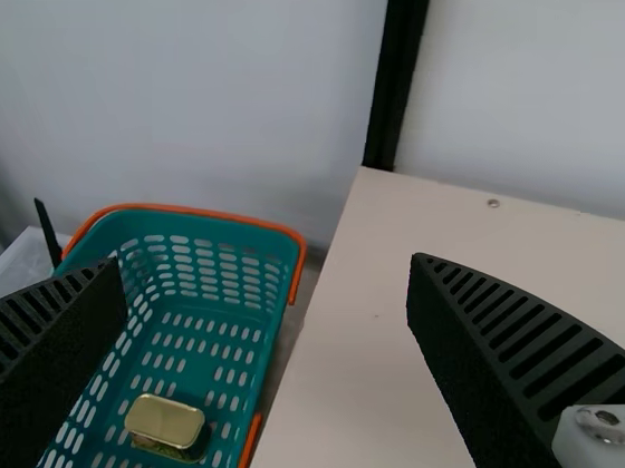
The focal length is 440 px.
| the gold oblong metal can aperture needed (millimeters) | 64 |
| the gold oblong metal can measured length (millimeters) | 100 |
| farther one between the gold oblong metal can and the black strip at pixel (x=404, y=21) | gold oblong metal can |
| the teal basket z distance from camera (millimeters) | 642 |
